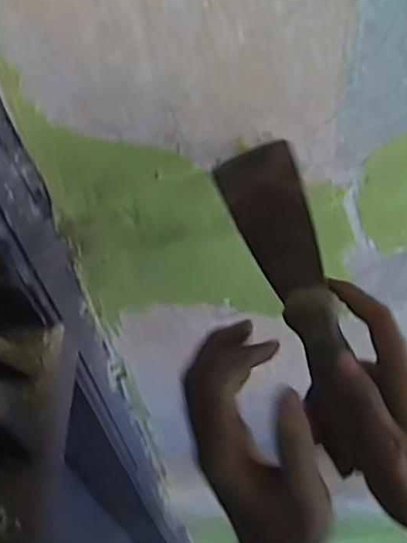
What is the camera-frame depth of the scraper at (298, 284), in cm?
35.1
